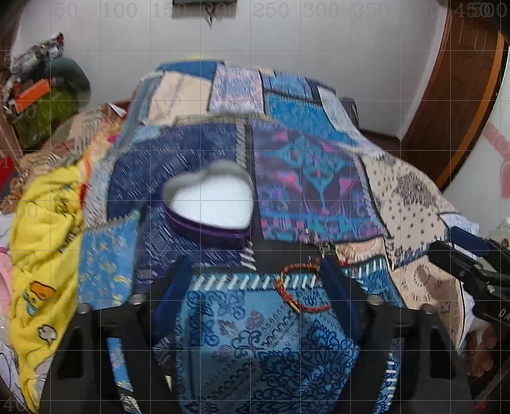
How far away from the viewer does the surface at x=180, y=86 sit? 20.3 in
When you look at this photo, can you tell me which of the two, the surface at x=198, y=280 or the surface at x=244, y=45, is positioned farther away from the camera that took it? the surface at x=244, y=45
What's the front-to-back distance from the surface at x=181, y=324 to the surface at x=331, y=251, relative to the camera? 2.9 in
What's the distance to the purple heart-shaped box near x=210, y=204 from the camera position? 8.1 in
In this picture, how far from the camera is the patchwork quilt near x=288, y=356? 5.3 in
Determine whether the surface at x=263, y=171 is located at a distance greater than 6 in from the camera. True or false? true
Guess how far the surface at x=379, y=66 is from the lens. 46.8 in
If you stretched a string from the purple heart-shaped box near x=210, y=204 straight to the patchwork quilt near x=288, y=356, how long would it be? 6.4 in
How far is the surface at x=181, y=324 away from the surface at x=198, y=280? 1.7 in
